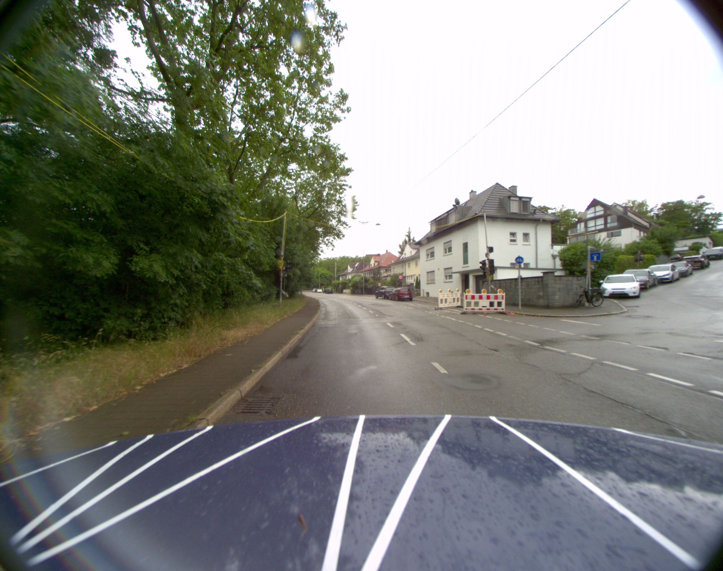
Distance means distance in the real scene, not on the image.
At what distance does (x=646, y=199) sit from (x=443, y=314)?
107m

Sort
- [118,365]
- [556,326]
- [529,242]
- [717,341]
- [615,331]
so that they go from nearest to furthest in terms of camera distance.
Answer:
[118,365] < [717,341] < [615,331] < [556,326] < [529,242]

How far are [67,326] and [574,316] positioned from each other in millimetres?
16401

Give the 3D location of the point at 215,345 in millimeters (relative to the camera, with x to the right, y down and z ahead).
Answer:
(-3635, 1406, 6263)

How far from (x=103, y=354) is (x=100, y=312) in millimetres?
966

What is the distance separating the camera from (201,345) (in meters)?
5.69

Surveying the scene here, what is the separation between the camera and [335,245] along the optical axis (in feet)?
96.5

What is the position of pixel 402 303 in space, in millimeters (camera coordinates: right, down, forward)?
(3760, 1456, 24214)

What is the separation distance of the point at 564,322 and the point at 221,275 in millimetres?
14224

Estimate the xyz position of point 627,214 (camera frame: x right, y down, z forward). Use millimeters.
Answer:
(54526, -15250, 52263)

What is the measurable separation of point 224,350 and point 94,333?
233 centimetres

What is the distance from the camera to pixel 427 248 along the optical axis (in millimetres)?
33028

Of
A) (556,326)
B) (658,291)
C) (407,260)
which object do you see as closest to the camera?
(556,326)

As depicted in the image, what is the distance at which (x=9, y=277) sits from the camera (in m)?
3.28

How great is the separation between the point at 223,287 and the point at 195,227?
504cm

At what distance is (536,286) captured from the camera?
14.1 metres

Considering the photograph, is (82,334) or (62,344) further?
(82,334)

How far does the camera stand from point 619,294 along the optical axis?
53.1ft

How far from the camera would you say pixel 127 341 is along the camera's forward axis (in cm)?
578

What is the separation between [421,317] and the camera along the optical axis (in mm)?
13280

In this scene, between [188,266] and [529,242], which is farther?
[529,242]

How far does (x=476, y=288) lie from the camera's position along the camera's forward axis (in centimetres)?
2259

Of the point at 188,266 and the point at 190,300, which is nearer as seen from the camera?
the point at 188,266
